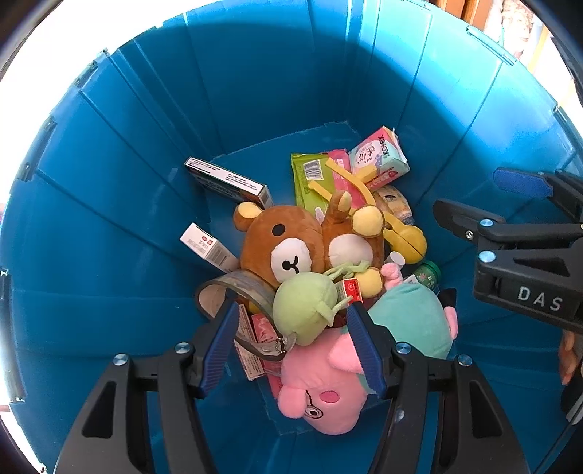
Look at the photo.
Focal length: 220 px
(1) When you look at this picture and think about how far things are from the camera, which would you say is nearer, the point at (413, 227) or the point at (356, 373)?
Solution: point at (356, 373)
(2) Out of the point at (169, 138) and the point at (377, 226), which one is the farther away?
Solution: point at (169, 138)
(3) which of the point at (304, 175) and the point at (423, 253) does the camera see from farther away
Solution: point at (304, 175)
